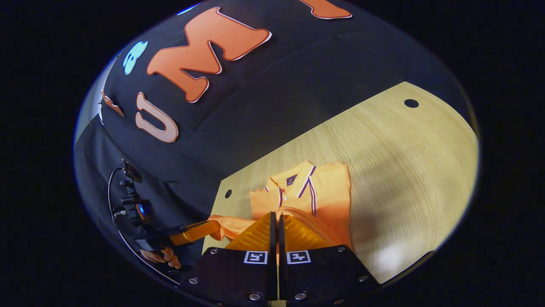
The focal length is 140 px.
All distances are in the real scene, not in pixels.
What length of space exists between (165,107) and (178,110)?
2.61 inches

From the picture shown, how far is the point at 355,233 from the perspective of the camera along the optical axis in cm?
17.6

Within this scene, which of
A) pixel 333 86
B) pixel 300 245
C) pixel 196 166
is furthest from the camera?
pixel 196 166

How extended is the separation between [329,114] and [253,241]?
481 millimetres

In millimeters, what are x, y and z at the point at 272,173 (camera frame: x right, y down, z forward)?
(-1, 64, 475)

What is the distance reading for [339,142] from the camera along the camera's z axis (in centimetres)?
35.8

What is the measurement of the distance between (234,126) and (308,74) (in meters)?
0.33

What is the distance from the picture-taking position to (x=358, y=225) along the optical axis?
0.18 metres

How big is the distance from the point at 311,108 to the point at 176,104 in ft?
1.61

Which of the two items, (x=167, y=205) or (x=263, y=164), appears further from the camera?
(x=167, y=205)

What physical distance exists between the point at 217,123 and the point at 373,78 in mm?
595

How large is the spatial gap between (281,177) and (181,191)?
26.89 inches

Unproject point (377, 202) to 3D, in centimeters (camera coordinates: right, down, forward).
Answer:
(19.4, 9.4, 18.5)

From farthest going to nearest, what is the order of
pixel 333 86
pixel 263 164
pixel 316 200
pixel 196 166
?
pixel 196 166 → pixel 263 164 → pixel 333 86 → pixel 316 200

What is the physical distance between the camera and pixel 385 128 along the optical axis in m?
0.26

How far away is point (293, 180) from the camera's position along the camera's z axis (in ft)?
1.25

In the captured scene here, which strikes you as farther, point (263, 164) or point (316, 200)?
point (263, 164)

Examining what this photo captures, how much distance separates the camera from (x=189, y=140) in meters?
0.53

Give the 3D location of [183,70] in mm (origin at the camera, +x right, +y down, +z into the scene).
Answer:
(-283, -313, 274)

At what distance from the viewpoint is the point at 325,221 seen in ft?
0.76

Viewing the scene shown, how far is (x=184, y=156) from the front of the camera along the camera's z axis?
604mm

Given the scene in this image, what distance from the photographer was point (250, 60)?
28.8cm

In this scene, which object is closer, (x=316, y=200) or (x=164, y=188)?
(x=316, y=200)
